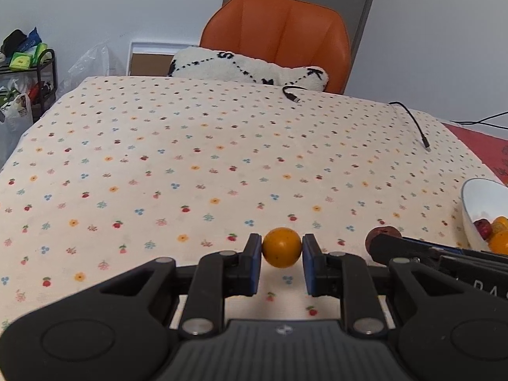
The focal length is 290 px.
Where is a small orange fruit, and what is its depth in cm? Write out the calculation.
Pixel: (283, 247)
Endpoints: (282, 227), (282, 268)
Size in pixels = 268 - 227 = 41 px
Physical size: about 2.2 cm
Distance from the camera = focal length * physical size / size in pixels = 290 * 2.2 / 41 = 15.6 cm
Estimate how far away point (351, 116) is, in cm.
47.3
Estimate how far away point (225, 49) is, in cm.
84.8
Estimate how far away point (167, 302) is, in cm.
8.0
